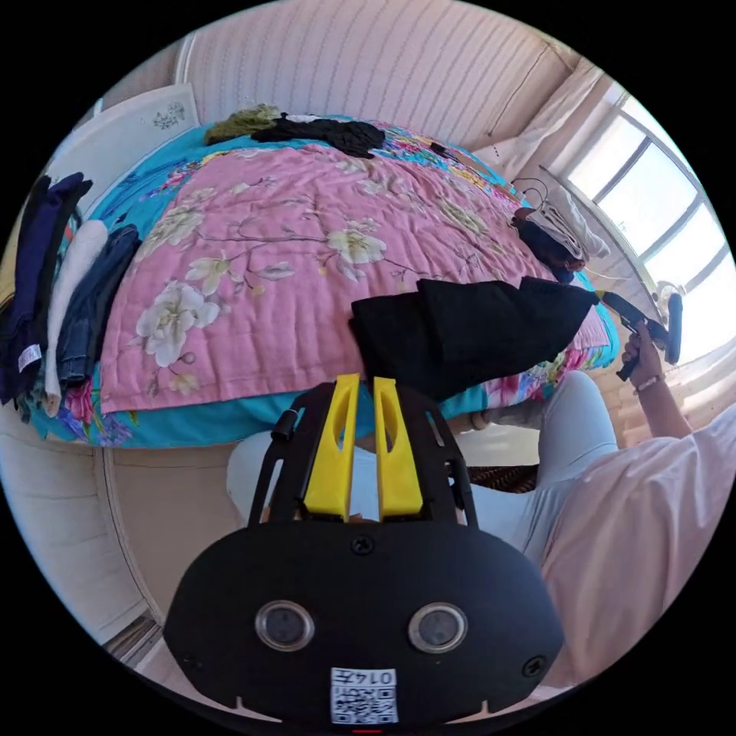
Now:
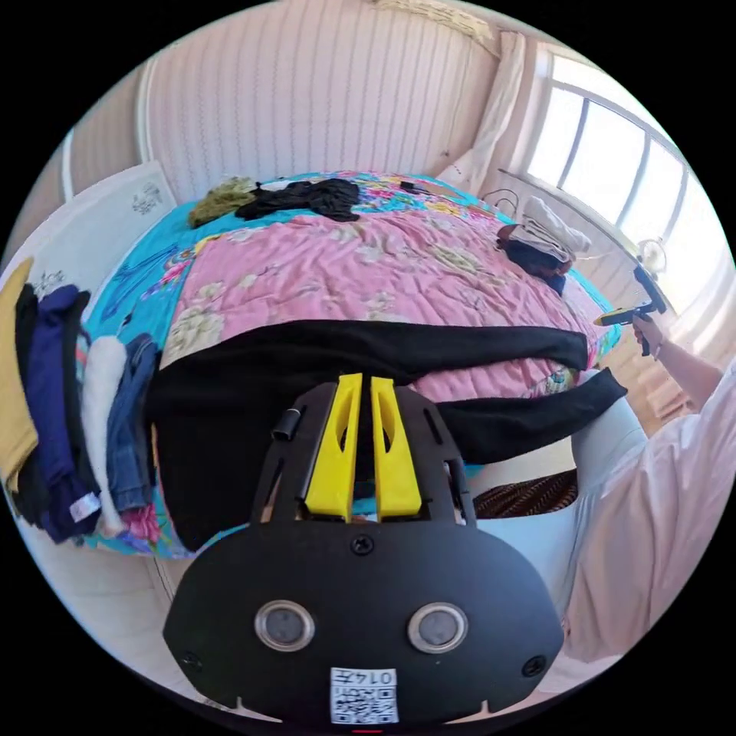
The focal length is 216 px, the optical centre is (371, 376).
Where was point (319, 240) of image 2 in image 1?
[323, 165]
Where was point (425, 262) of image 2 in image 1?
[427, 209]
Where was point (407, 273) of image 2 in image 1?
[404, 211]
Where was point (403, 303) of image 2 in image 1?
[388, 233]
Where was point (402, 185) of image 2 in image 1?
[432, 146]
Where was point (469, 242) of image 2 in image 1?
[482, 209]
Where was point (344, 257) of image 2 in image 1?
[343, 184]
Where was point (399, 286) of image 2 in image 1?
[390, 218]
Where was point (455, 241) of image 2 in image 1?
[468, 203]
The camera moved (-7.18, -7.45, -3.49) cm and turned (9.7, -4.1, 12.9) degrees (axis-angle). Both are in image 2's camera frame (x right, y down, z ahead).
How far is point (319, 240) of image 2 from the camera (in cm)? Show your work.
Same point in image 1: (323, 165)
Lens distortion: too large to triangulate
Estimated depth ~ 63.6 cm
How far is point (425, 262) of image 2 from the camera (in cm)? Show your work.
Same point in image 1: (427, 209)
Lens distortion: too large to triangulate
Estimated depth ~ 64.8 cm
